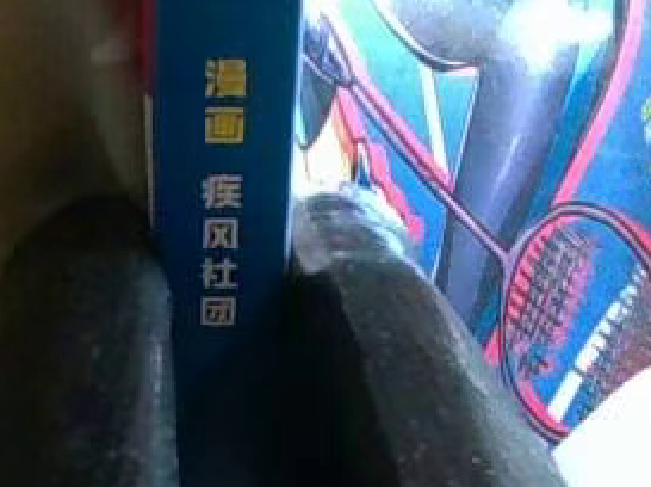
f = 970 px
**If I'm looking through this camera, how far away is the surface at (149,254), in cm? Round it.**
8 centimeters

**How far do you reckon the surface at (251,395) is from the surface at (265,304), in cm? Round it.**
1 centimeter

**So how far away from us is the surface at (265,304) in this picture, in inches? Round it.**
3 inches

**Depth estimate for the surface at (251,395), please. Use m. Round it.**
0.08 meters

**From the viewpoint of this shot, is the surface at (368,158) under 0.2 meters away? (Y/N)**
Y

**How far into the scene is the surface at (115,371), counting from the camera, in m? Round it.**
0.06 meters

